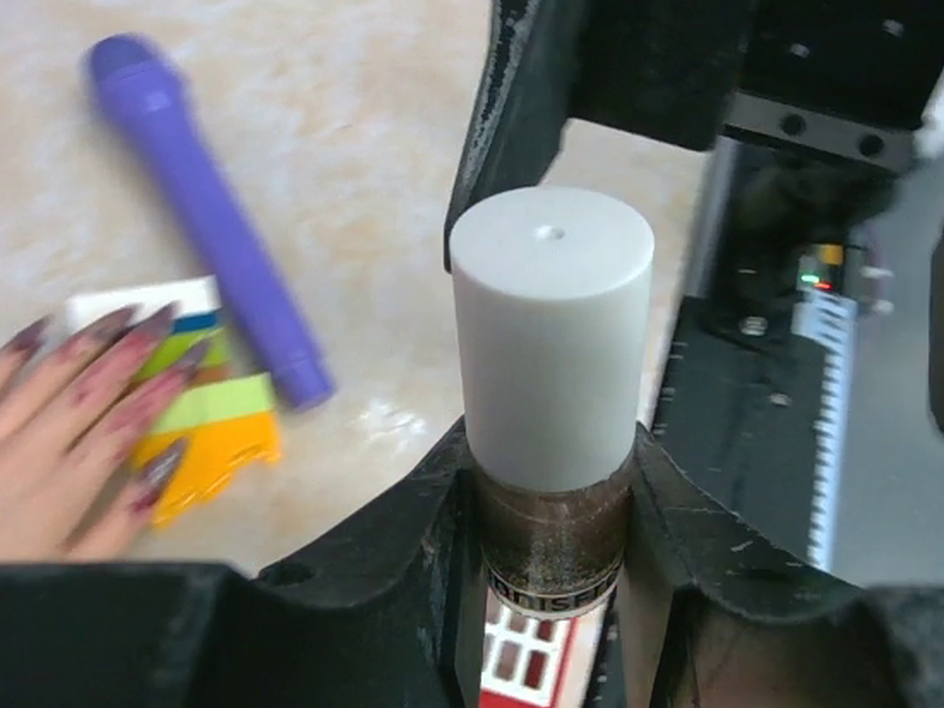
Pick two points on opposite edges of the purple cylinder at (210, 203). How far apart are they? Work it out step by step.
Actual span ≈ 23.2 cm
Edge pixels: (106, 39), (330, 392)
Span in the image = √((330 - 106)² + (392 - 39)²) = 418 px
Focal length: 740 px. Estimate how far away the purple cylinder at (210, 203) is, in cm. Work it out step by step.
Depth = focal length × actual span / span in the image = 740 × 23.2 / 418 = 41.1 cm
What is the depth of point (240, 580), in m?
0.038
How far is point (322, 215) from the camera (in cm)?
44.5
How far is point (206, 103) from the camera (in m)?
0.449
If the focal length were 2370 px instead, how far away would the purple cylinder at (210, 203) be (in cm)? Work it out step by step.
Depth = focal length × actual span / span in the image = 2370 × 23.2 / 418 = 131.5 cm
